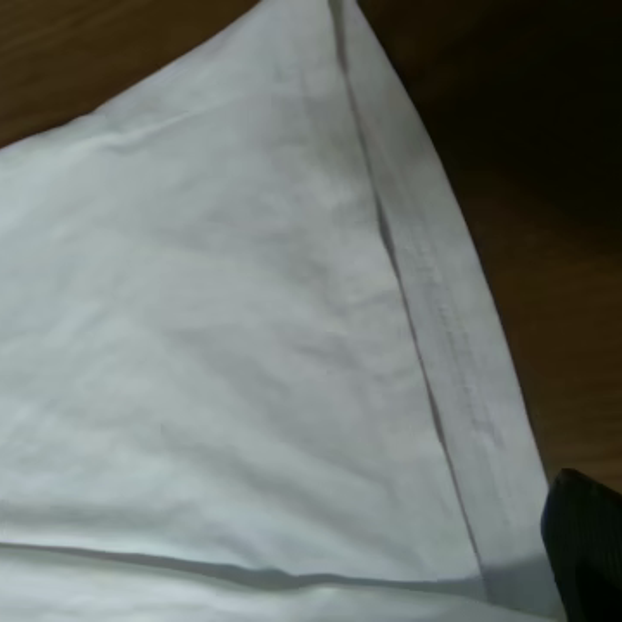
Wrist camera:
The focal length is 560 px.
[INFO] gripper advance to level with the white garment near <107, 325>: 15cm
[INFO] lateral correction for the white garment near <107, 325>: Left
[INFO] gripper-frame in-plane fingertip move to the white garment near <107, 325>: Left 7cm and down 4cm
